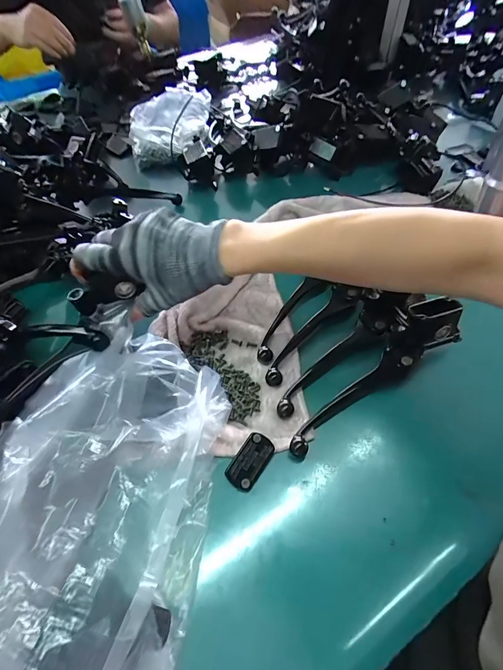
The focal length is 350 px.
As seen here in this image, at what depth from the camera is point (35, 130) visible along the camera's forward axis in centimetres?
64.4

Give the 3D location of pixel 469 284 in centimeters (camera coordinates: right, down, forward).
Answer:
(16.7, -3.9, 26.7)

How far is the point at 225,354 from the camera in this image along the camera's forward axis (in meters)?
0.406

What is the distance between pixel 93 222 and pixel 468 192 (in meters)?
0.559

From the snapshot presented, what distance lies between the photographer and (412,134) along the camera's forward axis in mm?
561

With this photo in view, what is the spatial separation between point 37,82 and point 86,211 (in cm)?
139.2

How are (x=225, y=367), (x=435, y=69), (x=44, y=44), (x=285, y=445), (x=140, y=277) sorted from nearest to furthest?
(x=140, y=277) → (x=285, y=445) → (x=225, y=367) → (x=44, y=44) → (x=435, y=69)

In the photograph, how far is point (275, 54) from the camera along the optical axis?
0.861 m

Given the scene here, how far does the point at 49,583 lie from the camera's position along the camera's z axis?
208mm

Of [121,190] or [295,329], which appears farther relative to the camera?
[121,190]

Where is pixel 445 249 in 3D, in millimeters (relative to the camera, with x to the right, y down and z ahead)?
(144, -64, 259)

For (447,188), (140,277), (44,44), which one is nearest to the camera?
(140,277)

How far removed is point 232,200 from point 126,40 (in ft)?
1.614

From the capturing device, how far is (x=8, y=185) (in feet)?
1.556

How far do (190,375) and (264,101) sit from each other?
0.597 meters

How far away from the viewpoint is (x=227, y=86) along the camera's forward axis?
848 millimetres

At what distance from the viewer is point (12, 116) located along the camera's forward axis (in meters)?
0.660

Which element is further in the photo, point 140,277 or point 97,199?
point 97,199

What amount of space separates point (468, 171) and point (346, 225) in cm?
47.4

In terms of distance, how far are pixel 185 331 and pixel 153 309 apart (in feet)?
0.307

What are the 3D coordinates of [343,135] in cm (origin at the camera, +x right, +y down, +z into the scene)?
(15.3, -33.2, 58.0)

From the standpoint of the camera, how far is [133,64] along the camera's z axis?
0.830 meters

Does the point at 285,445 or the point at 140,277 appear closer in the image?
the point at 140,277
